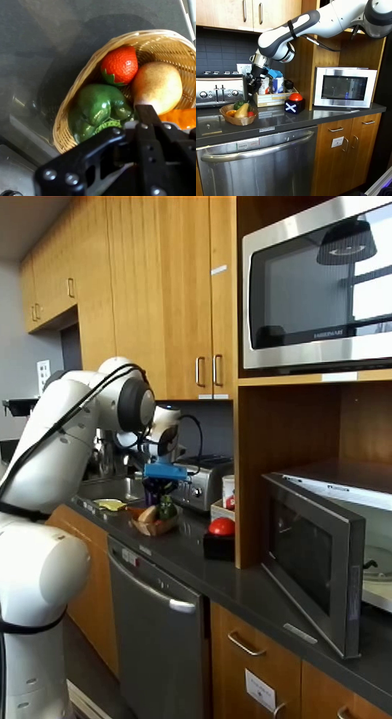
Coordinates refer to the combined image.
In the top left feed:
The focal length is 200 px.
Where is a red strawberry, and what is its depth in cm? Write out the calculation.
Location: (121, 64)
Edges: (100, 71), (137, 63)
Size in the image = √((137 − 100)² + (71 − 63)²) = 38 px
Actual size ≈ 4.4 cm
Distance = focal length × actual size / size in the image = 200 × 4.4 / 38 = 23.2 cm
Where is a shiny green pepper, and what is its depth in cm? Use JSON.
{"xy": [98, 104], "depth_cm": 21.0}
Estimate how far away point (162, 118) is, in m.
0.254
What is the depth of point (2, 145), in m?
0.306
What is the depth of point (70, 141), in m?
0.285
